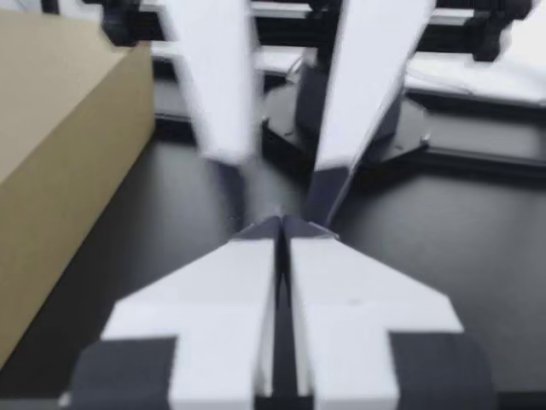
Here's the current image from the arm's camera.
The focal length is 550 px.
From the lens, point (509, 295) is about 470 millimeters away.
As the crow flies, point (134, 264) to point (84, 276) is 40 millimeters.
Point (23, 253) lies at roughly 378 millimeters from the camera.
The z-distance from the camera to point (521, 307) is 459 millimeters.
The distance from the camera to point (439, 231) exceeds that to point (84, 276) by 85 millimeters.
